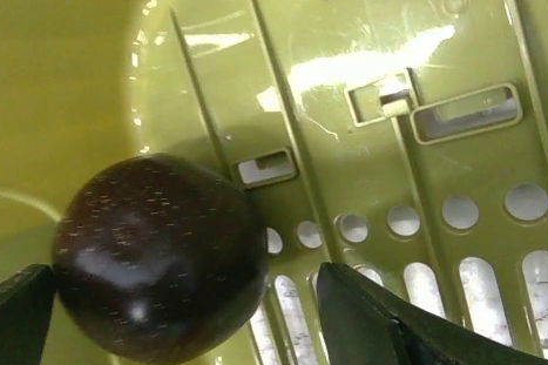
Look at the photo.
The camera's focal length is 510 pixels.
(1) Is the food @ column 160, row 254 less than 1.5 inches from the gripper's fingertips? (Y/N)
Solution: Y.
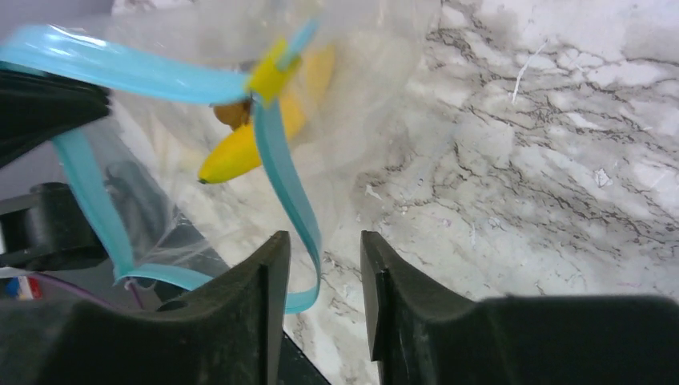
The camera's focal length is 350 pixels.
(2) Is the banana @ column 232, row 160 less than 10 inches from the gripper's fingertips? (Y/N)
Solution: Y.
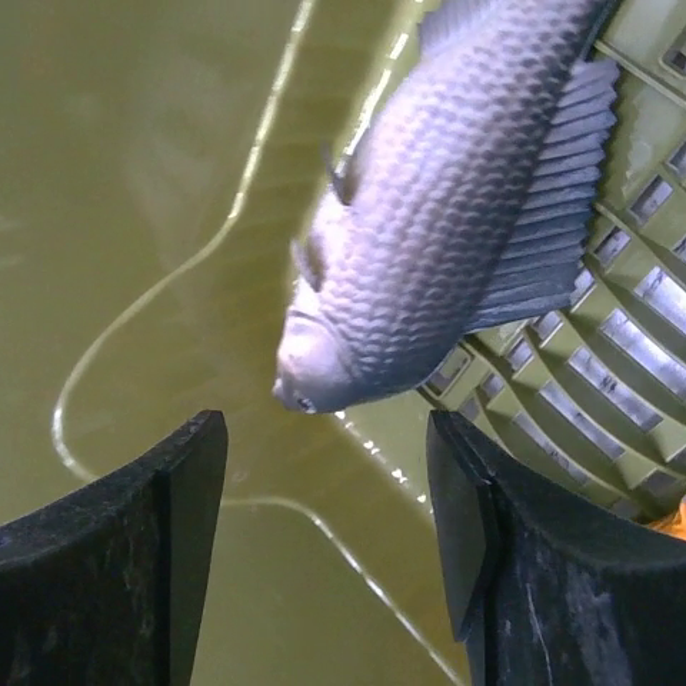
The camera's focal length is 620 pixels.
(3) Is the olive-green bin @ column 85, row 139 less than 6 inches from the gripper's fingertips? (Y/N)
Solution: Y.
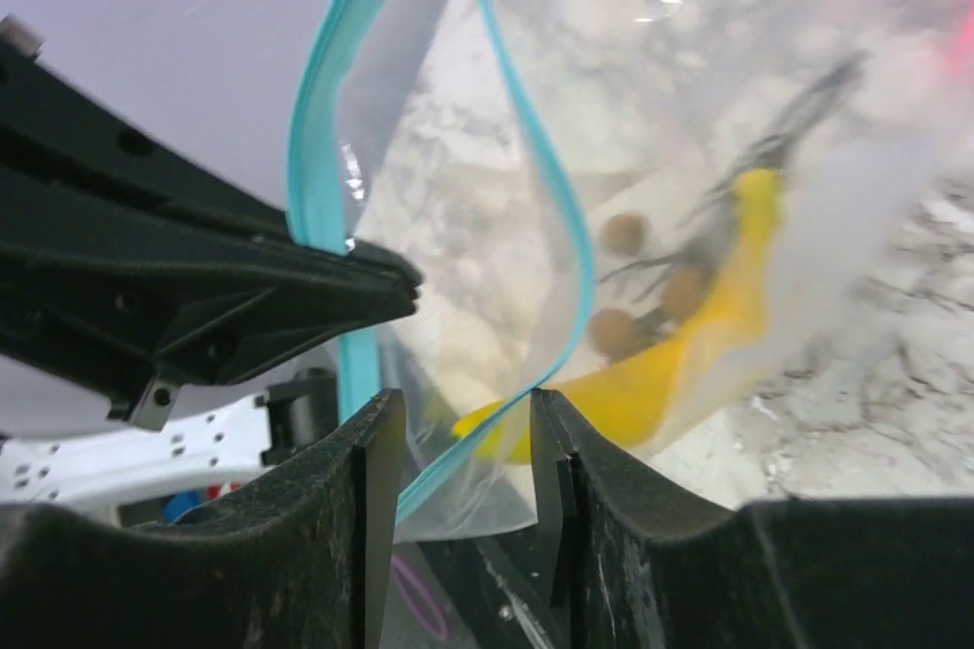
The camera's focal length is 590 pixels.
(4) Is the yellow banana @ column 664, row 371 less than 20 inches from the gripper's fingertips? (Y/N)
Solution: Y.
